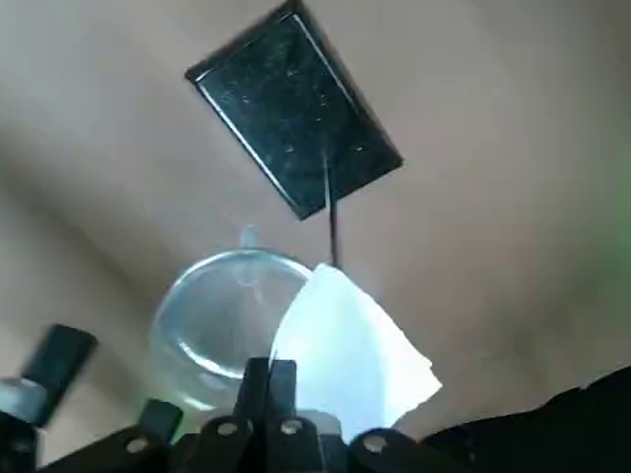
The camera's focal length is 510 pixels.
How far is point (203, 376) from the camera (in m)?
0.252
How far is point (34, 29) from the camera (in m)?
0.484
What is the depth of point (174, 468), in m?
0.101
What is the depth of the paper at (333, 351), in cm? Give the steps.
Physical size ≈ 5.4 cm
Endpoints: (291, 304), (395, 420)
Apparent size = √((395 − 291)² + (420 − 304)²) = 156 px
Depth = focal length × physical size / apparent size = 510 × 5.4 / 156 = 17.7 cm
